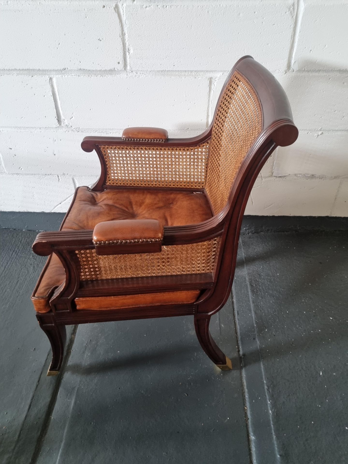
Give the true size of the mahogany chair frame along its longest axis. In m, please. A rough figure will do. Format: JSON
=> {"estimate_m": 1.0}
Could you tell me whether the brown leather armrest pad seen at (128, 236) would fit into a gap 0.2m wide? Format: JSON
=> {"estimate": true}
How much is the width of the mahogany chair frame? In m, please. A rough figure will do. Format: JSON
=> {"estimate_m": 0.6}
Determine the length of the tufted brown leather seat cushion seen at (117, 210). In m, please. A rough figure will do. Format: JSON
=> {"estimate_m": 0.7}
